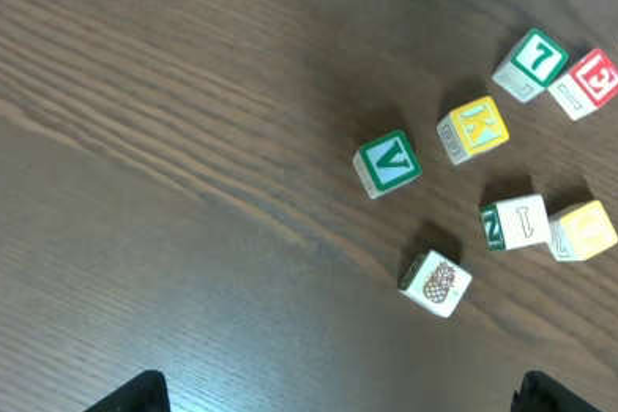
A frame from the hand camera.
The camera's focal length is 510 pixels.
[request] Tell me the distance from the viewpoint to the cube seen at (434, 284). Use cm.
[reply] ~30.4 cm
[request] What's the cube seen at (434, 284)'s width (cm)?
[reply] ~3.4 cm
